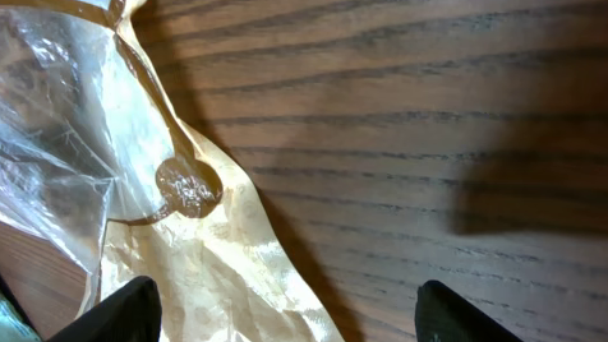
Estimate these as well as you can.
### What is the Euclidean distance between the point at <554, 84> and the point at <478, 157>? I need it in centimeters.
about 2.2 cm

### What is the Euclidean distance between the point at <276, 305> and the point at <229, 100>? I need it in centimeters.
about 7.0 cm

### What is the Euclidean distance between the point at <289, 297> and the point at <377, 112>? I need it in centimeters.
about 7.1 cm

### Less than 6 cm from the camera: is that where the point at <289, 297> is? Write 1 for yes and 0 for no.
0

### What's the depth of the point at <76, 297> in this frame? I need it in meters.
about 0.249 m

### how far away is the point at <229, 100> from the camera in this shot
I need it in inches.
about 4.7 in

